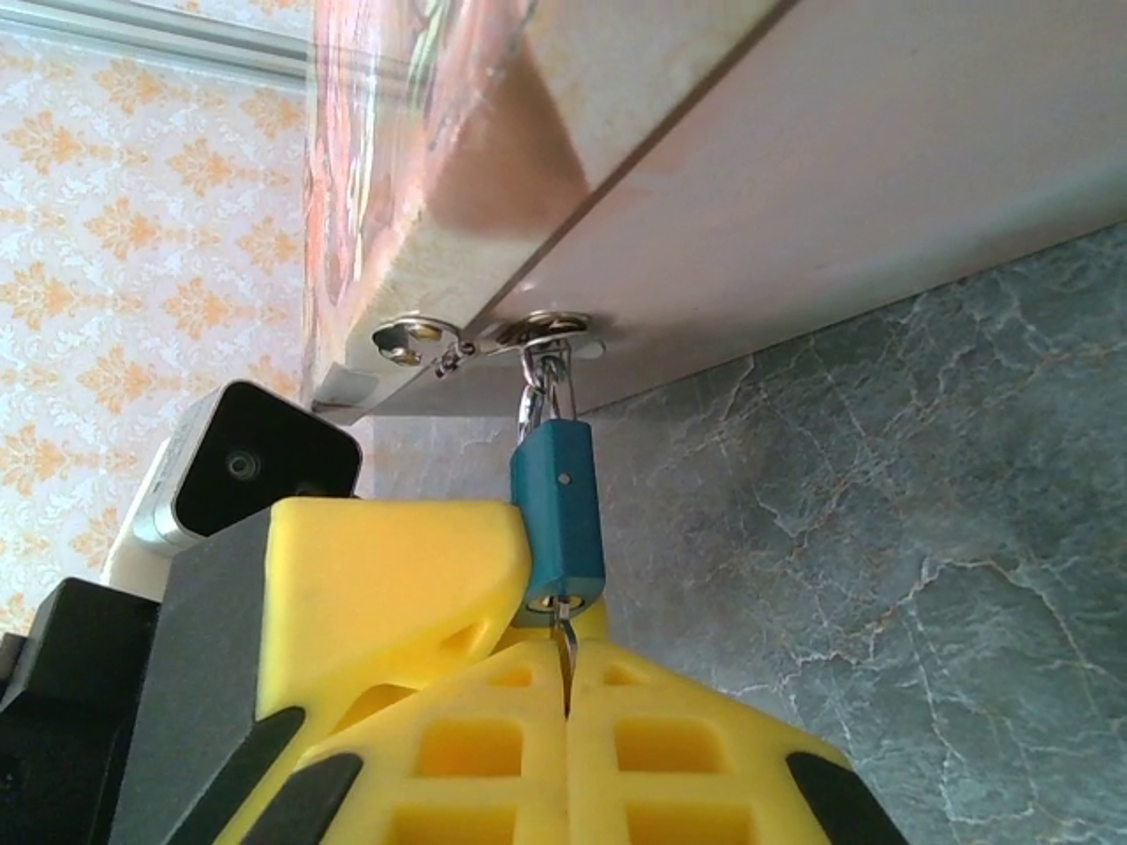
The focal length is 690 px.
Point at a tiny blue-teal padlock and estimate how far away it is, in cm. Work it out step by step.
Position in the image: (553, 458)
Edges: (556, 419), (559, 599)
Span in pixels = sqrt((559 - 556)^2 + (599 - 419)^2) = 180 px
Actual span: about 2.6 cm
Distance from the camera = focal length * actual span / span in pixels = 690 * 2.6 / 180 = 10.0 cm
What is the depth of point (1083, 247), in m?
0.090
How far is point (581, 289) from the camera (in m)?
0.091
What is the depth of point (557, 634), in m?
0.098
